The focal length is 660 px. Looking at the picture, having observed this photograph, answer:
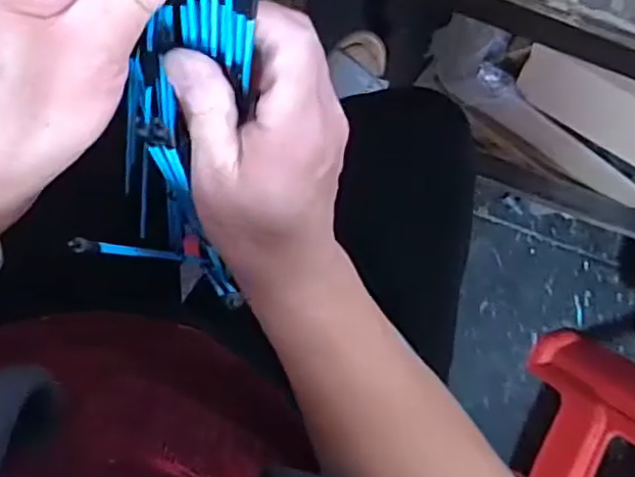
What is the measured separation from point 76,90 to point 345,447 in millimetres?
186

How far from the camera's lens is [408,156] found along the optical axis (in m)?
0.51

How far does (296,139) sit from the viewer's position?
0.786 ft

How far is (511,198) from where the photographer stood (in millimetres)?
1144

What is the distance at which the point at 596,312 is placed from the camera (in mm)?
1216

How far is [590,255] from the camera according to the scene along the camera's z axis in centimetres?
121.1

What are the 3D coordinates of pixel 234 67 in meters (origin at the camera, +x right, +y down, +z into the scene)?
(-0.033, -0.068, 0.249)

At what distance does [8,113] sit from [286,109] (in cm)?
9.6

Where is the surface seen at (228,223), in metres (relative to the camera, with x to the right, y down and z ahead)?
(-0.036, -0.007, 0.258)

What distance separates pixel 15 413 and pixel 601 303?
116.4 centimetres

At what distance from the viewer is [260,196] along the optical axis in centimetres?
24.7

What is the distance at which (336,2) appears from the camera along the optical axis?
1052 millimetres

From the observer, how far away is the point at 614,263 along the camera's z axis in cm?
122.4

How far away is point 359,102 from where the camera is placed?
52.0 centimetres

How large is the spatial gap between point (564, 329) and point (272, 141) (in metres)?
1.07

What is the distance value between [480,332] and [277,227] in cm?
97.1

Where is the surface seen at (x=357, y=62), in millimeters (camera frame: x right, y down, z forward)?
(50, -230, 838)
